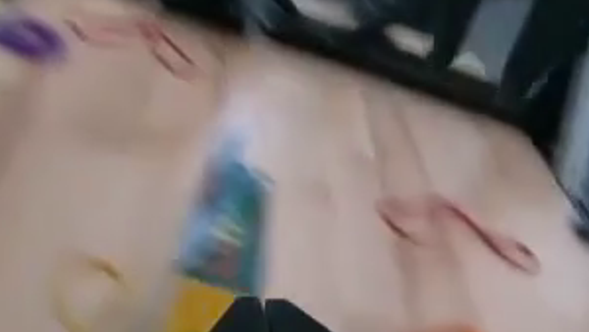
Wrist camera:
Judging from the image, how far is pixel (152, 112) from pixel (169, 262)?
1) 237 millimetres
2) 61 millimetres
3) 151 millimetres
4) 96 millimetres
3

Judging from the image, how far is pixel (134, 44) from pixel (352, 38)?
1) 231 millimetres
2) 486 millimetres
1

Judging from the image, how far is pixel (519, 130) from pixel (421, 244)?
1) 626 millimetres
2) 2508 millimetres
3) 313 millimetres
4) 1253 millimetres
3

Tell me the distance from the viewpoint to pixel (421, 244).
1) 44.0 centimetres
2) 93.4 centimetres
1

